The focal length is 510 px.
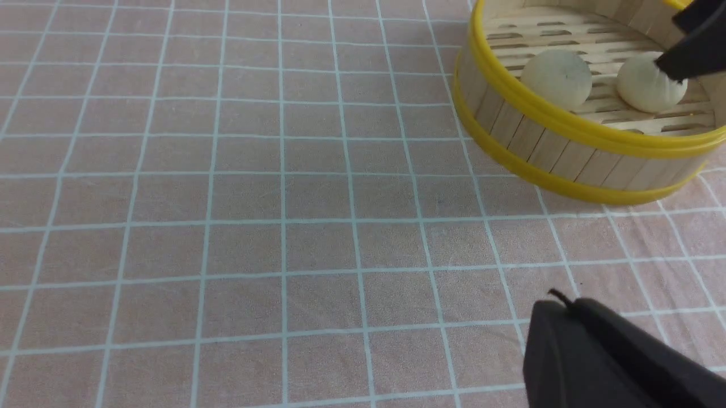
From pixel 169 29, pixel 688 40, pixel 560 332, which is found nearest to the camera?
pixel 560 332

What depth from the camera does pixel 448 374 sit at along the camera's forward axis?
295 millimetres

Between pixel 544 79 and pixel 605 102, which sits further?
pixel 605 102

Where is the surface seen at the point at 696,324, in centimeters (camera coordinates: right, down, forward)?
(21.4, 7.4, 33.4)

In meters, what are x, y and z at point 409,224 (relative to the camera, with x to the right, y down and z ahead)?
(0.030, 0.010, 0.354)

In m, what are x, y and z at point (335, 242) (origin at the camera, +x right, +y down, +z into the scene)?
(-0.020, 0.021, 0.338)

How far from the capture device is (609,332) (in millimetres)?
99

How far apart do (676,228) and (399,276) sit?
0.711 ft

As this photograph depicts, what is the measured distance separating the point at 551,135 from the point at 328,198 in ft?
0.524

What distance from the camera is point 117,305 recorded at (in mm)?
298

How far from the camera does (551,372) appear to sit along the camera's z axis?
97 mm

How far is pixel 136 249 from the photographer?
31.9cm

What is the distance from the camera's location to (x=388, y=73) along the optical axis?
0.447 meters

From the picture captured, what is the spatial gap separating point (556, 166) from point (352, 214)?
0.151 meters

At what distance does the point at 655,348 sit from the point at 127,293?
28.5cm

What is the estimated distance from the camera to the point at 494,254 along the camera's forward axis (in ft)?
1.139

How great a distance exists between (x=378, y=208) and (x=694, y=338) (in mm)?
219

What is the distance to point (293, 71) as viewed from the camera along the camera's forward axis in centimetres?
43.5

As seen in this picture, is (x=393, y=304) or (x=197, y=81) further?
(x=197, y=81)

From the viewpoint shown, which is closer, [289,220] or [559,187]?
[289,220]

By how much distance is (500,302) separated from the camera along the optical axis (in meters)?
0.326

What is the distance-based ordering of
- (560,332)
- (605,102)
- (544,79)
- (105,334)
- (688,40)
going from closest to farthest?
(560,332), (105,334), (688,40), (544,79), (605,102)

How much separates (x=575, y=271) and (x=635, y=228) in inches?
2.65
